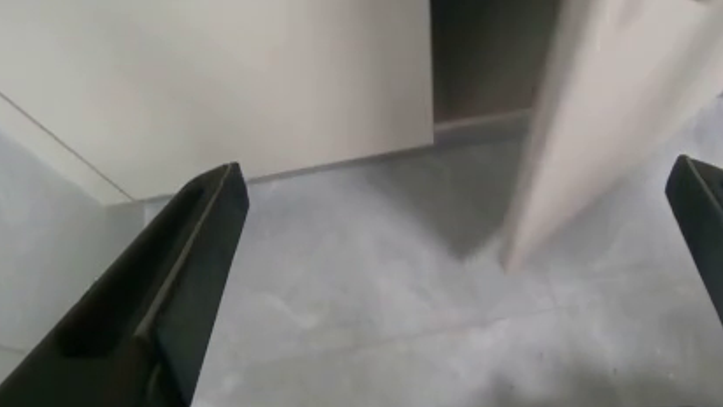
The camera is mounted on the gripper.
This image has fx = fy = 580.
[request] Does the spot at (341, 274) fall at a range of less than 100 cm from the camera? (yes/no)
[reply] Yes
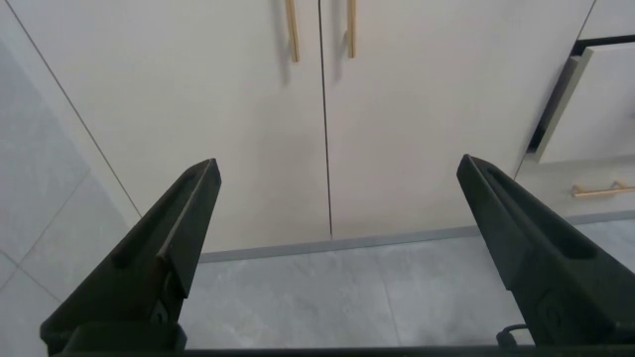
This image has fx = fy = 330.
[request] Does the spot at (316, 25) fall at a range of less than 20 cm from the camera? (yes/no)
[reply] No
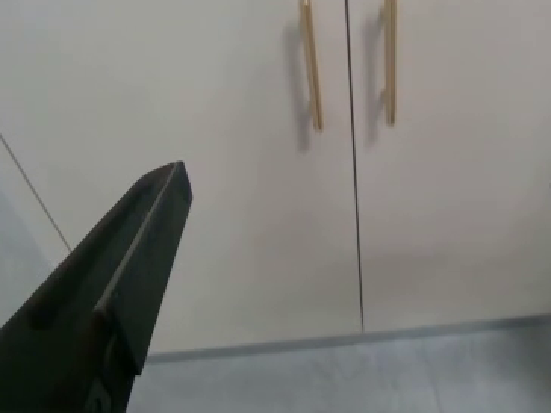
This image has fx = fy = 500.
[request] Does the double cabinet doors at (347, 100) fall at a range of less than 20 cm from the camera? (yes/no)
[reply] No
